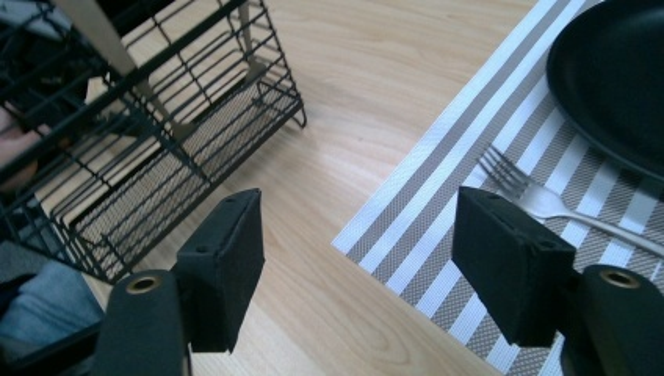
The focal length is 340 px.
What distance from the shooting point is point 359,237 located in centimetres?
24.0

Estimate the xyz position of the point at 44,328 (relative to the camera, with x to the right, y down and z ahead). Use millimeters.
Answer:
(-280, 137, 330)

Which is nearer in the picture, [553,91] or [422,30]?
[553,91]

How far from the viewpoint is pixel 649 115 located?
9.09 inches

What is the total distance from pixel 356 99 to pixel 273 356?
8.81 inches

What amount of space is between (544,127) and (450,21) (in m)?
0.163

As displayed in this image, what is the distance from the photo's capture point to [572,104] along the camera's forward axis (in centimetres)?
23.5

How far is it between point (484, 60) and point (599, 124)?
0.377 ft

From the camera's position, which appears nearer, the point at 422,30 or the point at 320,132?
the point at 320,132

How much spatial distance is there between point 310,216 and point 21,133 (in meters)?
0.307

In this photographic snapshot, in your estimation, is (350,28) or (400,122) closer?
(400,122)

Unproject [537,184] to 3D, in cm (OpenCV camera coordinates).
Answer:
(13.9, -0.3, 22.9)

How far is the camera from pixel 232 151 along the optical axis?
30.9 centimetres

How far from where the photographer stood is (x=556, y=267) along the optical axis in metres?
0.067

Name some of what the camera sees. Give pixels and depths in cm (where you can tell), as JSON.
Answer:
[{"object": "fork", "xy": [533, 196], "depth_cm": 22.4}, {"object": "plate", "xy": [619, 79], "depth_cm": 25.1}, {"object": "basket", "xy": [155, 155]}]

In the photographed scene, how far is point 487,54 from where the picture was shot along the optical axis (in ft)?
1.017

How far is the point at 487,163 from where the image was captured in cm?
24.7

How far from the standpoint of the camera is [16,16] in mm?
281
